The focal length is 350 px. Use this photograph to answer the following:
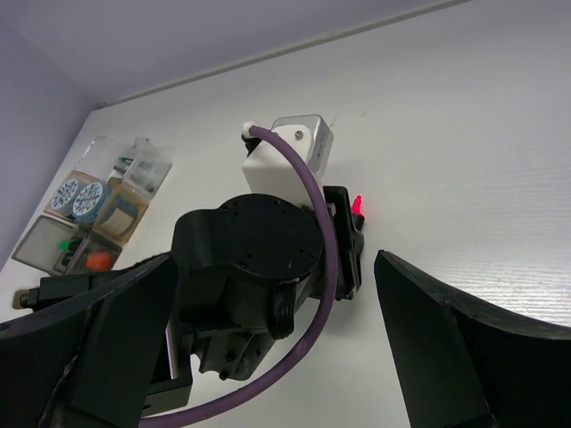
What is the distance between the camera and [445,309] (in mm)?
86

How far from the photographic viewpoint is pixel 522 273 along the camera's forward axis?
0.30 meters

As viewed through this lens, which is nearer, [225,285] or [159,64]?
[225,285]

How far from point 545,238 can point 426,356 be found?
0.28 metres

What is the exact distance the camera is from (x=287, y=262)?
0.548 feet

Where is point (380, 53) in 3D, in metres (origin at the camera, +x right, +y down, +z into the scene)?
(0.137, -0.240, 0.515)

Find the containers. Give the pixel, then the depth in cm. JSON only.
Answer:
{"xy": [88, 214], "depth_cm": 50.5}

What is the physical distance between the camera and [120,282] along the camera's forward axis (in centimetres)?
11.0

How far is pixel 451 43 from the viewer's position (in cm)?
46.6

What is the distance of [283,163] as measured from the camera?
23.3cm

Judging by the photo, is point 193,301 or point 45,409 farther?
point 193,301

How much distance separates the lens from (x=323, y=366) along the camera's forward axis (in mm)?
333

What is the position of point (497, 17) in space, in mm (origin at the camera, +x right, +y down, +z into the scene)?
(274, -260, 454)

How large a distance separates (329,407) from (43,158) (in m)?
0.80

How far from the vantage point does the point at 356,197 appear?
1.340 ft

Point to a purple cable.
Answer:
(331, 268)

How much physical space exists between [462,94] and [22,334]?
0.47m

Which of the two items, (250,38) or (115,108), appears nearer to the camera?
(250,38)

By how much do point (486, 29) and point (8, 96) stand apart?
0.87 m
